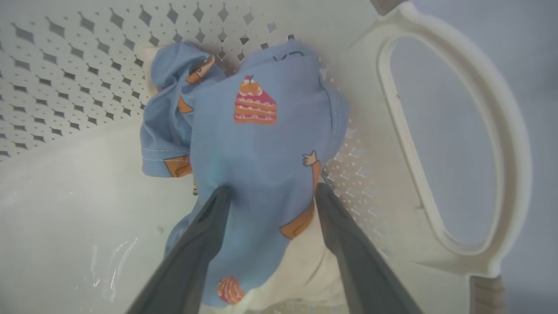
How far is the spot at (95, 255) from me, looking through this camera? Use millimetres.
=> 172 millimetres
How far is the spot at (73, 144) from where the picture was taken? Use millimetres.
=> 154 millimetres
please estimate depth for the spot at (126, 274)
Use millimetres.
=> 176 millimetres
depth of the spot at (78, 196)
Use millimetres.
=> 169 millimetres
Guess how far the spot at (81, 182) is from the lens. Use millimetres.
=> 168 millimetres
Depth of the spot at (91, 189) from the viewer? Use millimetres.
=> 172 millimetres
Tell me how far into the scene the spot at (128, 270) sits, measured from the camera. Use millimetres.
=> 177 millimetres
